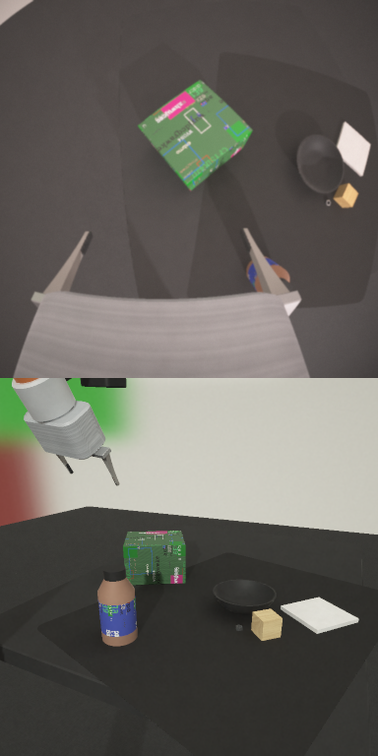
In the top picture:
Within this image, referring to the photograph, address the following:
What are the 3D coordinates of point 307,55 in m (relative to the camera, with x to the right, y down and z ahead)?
(0.286, -0.319, 0.355)

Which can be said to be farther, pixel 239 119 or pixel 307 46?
pixel 307 46

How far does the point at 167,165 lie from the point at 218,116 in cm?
12.8

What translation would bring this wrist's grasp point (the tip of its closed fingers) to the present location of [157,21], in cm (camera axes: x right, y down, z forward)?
(-6.1, -46.4, 26.8)

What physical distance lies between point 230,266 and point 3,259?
215.2 cm

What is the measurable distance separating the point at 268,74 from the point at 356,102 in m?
0.237

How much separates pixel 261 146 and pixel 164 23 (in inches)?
15.59

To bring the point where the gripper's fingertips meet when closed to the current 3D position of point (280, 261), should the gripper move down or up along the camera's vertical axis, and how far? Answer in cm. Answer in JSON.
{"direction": "down", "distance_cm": 9.5}

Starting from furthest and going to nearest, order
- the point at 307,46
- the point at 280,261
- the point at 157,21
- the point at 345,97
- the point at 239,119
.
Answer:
the point at 157,21 → the point at 307,46 → the point at 345,97 → the point at 280,261 → the point at 239,119

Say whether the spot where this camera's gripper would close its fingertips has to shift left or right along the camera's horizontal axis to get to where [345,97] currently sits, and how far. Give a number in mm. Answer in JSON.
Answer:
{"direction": "right", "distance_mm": 377}

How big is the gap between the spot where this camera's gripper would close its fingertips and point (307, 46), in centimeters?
54.9

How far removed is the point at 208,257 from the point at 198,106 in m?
0.237

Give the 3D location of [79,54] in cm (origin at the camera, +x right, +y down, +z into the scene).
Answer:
(-105.8, -132.2, 146.0)

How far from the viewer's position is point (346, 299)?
28.7 centimetres

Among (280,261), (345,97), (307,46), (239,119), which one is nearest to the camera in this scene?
(239,119)

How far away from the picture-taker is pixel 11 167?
137.2 cm

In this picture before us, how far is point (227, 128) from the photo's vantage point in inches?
10.36

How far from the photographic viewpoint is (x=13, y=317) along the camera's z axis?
1.203 m

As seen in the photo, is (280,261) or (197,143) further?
(280,261)

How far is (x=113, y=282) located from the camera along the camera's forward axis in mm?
1189

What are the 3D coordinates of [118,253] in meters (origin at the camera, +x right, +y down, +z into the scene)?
(-0.459, 0.417, 1.210)

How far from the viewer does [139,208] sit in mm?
341

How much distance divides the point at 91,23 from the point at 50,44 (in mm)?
569

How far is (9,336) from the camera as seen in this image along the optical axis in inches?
46.34

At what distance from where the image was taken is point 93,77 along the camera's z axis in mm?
1397

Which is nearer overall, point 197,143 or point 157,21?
point 197,143

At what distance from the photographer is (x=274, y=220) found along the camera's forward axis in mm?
322
